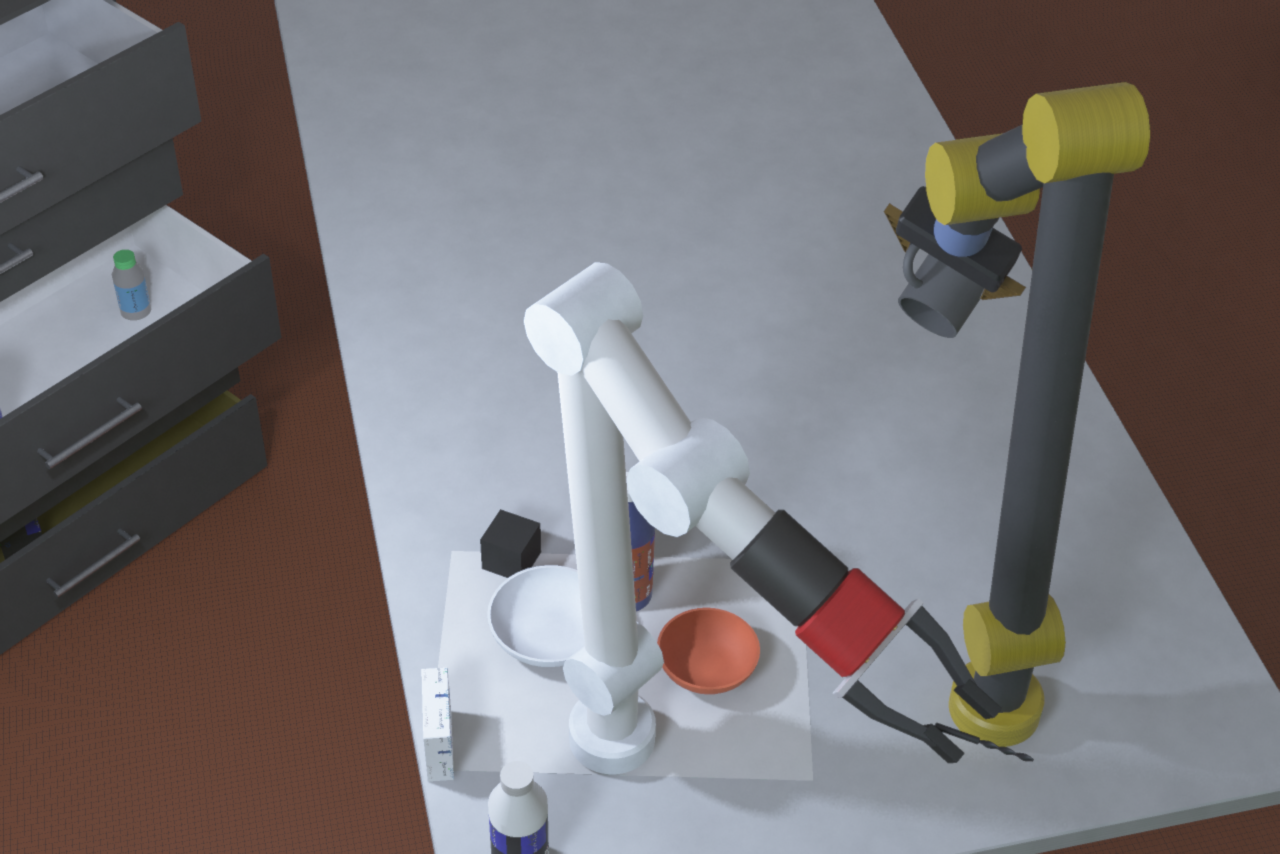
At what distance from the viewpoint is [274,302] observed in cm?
270.1

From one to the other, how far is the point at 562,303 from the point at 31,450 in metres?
1.200

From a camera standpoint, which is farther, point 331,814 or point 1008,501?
point 331,814

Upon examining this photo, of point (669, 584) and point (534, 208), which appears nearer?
point (669, 584)

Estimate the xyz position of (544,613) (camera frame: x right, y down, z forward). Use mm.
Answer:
(-102, 200, 2038)

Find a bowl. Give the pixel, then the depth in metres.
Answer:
[708, 650], 2.007 metres

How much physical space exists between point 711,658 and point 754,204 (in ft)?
2.542

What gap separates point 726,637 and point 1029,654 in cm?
33.2

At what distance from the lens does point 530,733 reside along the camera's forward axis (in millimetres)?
1932

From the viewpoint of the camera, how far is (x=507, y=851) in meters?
1.765

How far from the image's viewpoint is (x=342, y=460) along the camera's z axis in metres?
3.054

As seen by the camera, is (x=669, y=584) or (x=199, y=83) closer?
(x=669, y=584)

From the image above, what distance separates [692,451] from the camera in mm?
1478

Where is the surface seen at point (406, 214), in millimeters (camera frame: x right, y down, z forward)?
(-309, -282, 2517)

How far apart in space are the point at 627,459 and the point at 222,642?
879mm

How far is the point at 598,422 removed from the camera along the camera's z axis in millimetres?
1600

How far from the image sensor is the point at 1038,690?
6.370 ft

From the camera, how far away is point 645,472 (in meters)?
1.475
